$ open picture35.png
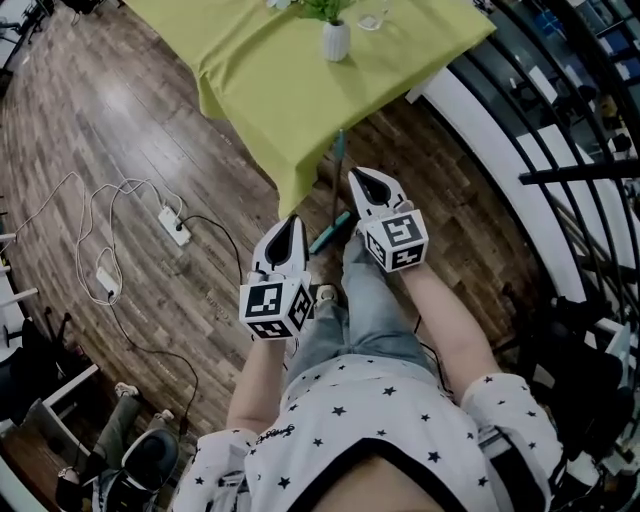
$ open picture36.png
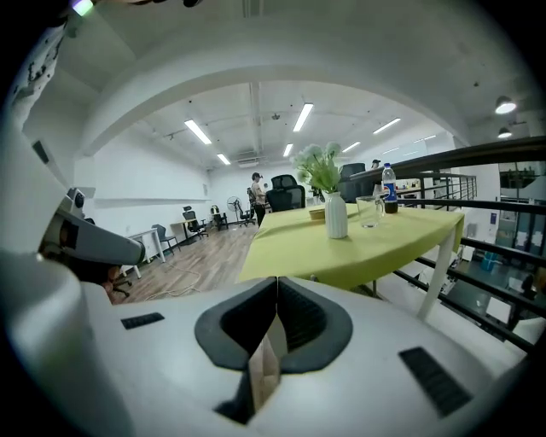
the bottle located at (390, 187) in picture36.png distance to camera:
0.46 meters
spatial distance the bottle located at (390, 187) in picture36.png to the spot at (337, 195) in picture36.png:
0.37 meters
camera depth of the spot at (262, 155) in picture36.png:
5.79 meters
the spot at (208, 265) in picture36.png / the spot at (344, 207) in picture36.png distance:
2.38 meters
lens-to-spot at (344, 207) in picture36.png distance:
0.33 meters
